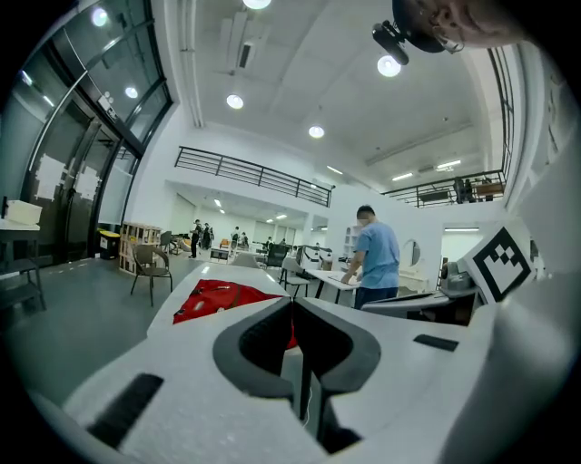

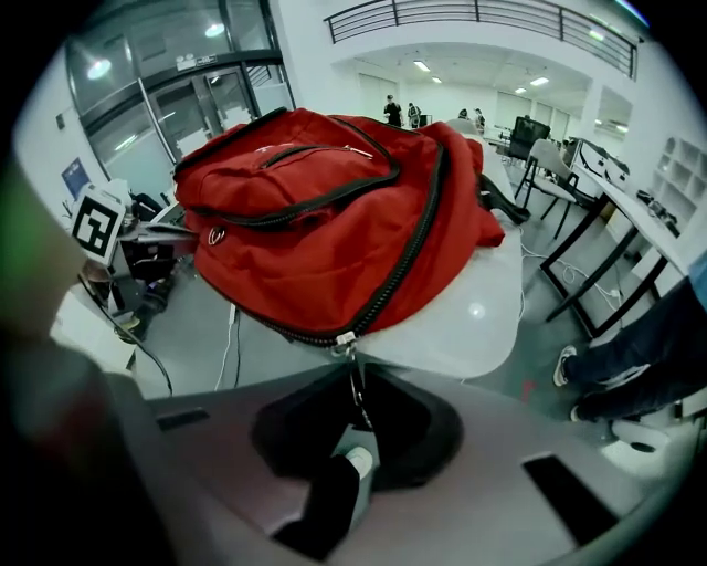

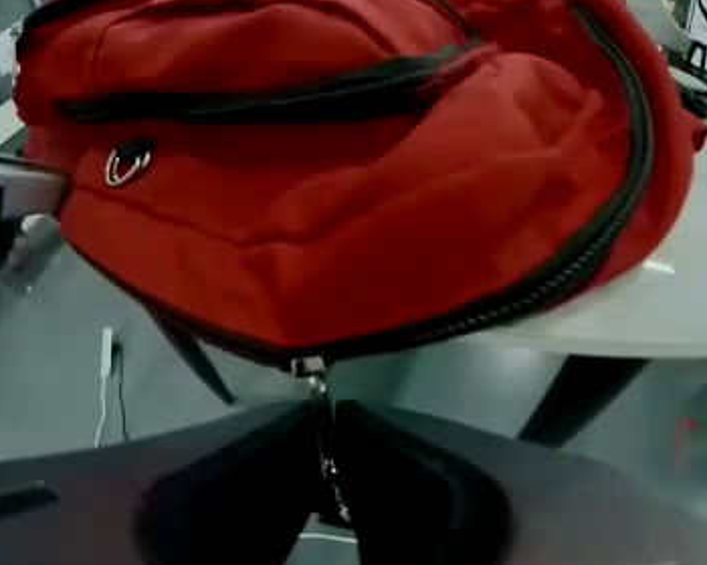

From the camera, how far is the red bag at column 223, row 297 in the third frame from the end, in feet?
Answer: 1.3 feet
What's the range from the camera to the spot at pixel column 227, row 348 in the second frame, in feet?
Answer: 3.1 feet
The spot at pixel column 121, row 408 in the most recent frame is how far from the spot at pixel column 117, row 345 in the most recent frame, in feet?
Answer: 0.8 feet
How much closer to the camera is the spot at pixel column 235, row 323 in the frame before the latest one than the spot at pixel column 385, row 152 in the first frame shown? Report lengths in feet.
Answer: 13.3 feet
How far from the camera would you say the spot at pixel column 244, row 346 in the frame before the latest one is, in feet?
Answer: 3.0 feet
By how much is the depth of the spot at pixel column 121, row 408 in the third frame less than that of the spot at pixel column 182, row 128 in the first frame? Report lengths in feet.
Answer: 7.5 feet
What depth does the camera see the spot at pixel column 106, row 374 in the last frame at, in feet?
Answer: 3.0 feet
